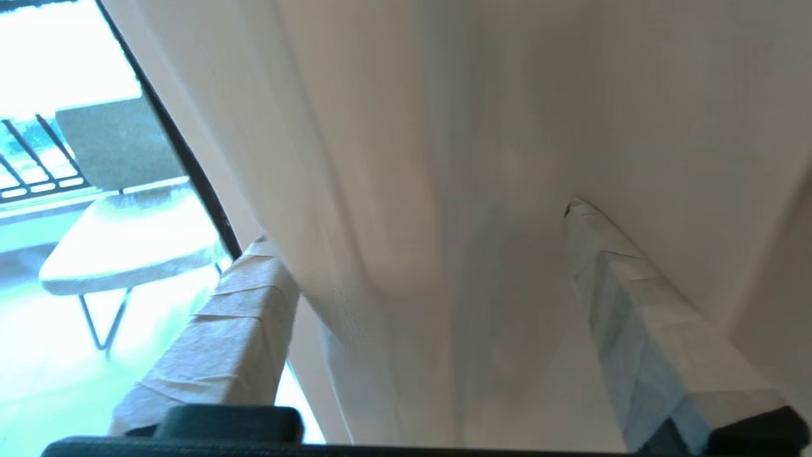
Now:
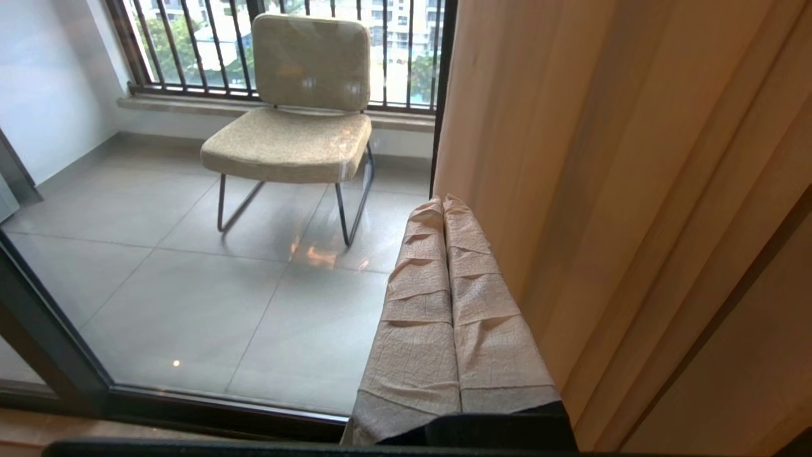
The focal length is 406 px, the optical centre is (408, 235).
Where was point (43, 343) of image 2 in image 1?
out of view
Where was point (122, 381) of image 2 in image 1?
out of view
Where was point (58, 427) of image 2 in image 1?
out of view
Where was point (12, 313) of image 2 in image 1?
out of view
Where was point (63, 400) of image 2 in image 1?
out of view
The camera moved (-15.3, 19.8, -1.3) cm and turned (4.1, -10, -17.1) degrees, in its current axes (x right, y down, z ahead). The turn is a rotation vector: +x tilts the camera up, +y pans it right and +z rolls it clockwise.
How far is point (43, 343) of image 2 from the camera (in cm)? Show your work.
Match in image 1: out of view, so can't triangulate
Depth ≈ 95.3 cm
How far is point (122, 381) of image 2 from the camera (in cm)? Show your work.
Match in image 1: out of view, so can't triangulate
Depth ≈ 119.5 cm
